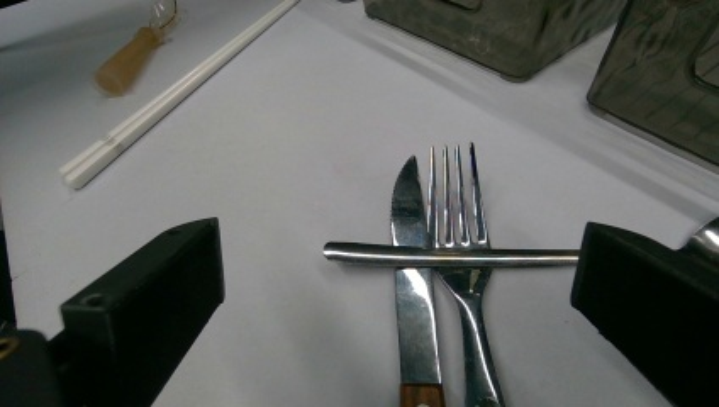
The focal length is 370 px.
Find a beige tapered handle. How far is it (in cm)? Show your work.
Pixel: (116, 75)
Opposite edges: (121, 51), (140, 70)
Size in the image = sqrt((140 - 121)^2 + (70 - 51)^2) = 27 px
Real size: about 1.9 cm
Distance = focal length * real size / size in the image = 370 * 1.9 / 27 = 26.0 cm
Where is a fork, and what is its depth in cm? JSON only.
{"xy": [465, 282], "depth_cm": 13.6}
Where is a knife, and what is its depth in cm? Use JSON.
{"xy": [421, 389], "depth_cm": 11.2}
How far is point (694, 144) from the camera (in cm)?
16.1
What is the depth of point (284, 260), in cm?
15.6
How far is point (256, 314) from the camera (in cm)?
14.1
